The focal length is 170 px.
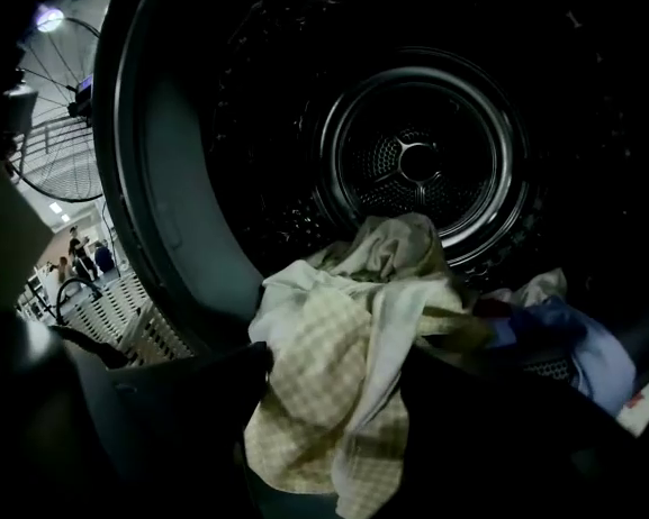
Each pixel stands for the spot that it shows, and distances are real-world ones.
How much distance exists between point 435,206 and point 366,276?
0.418 meters

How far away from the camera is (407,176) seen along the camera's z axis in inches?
15.75

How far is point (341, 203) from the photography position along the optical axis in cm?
47.1

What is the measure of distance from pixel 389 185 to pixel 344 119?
0.714 ft

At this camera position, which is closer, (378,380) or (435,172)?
(378,380)

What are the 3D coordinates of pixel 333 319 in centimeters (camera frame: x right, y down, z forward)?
(0.5, 3.1, 8.5)

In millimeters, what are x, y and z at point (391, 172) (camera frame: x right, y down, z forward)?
(180, -237, 412)

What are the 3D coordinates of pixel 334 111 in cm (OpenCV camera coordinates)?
(2.2, -38.2, 36.0)

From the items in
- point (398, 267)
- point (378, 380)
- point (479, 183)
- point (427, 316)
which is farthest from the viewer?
point (479, 183)

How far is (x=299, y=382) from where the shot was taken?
72mm

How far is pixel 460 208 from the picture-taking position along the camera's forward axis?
37.1cm

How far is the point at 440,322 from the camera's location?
90 millimetres

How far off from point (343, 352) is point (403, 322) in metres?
0.034

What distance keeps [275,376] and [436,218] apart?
1.653ft

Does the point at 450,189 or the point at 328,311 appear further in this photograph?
the point at 450,189

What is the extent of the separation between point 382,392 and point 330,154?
50.0 cm

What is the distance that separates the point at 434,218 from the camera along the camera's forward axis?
0.411 metres

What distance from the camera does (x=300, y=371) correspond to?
7.4cm

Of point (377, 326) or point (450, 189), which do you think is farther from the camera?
point (450, 189)

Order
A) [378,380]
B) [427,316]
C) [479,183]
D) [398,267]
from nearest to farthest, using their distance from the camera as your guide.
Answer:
[378,380] < [427,316] < [398,267] < [479,183]

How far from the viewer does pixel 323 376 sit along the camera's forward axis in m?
0.073

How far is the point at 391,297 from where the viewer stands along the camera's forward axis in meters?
0.088

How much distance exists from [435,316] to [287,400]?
0.319 ft
